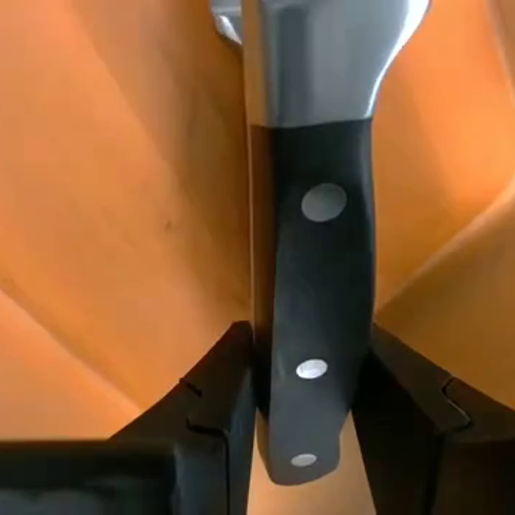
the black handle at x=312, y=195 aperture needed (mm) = 19
